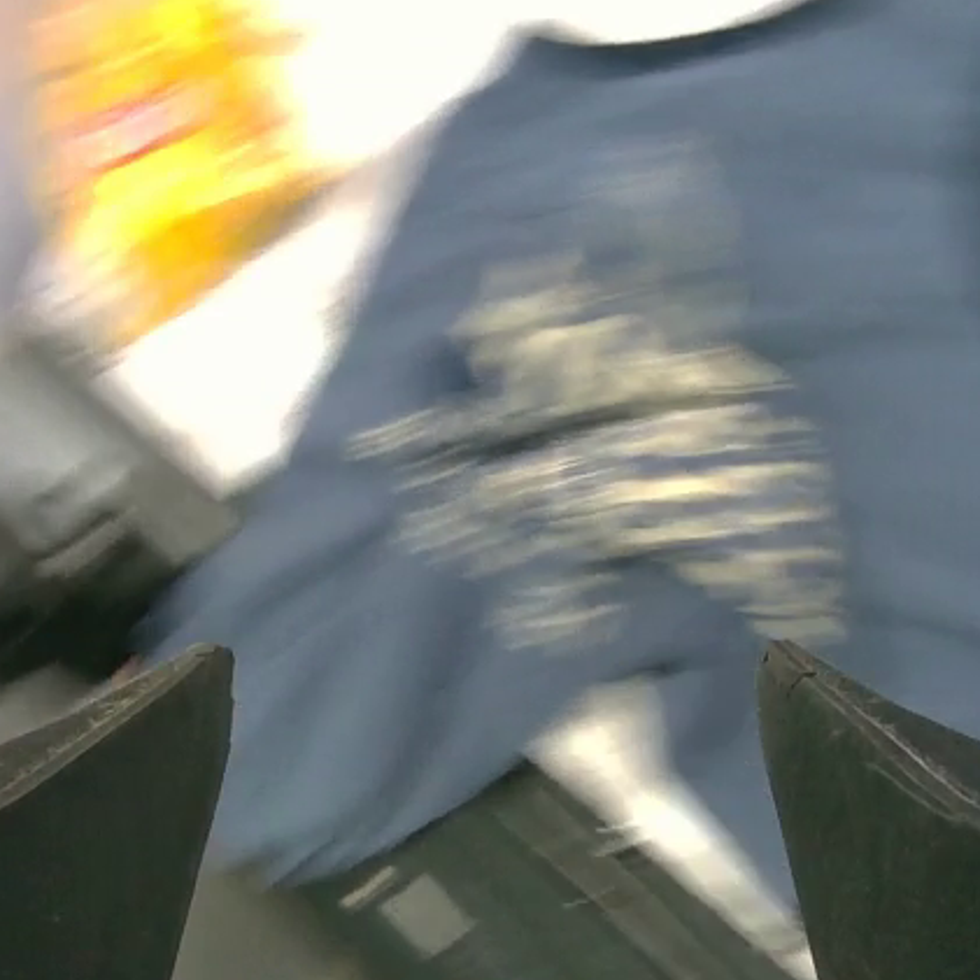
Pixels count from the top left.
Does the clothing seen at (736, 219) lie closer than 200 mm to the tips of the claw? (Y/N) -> N.
